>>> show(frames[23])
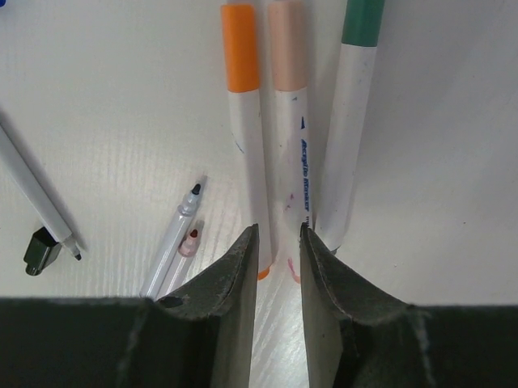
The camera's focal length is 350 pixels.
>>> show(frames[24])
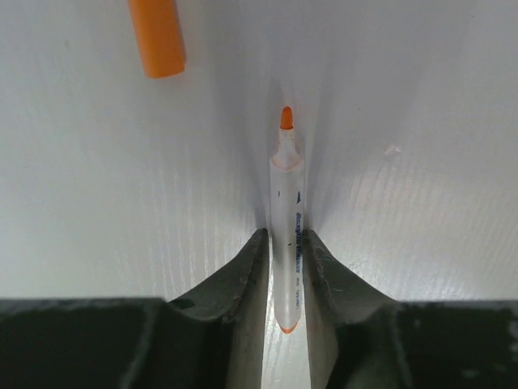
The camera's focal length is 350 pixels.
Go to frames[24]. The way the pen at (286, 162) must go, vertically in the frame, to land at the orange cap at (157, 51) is up.
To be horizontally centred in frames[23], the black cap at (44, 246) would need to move right.
